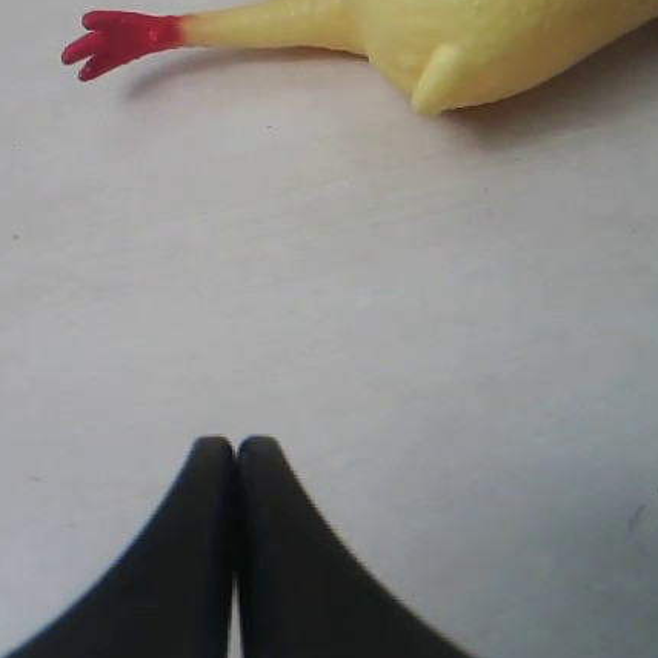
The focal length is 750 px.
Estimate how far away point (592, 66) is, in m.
0.29
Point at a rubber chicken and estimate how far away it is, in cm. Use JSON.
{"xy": [463, 29], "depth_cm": 22.2}
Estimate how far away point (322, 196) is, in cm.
27.1
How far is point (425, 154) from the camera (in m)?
0.28
